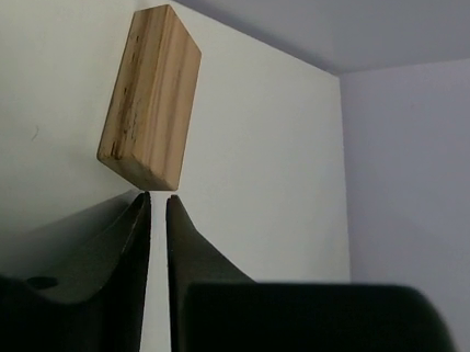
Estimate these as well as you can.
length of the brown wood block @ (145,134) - 6.5 cm
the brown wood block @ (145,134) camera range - 13.7 cm
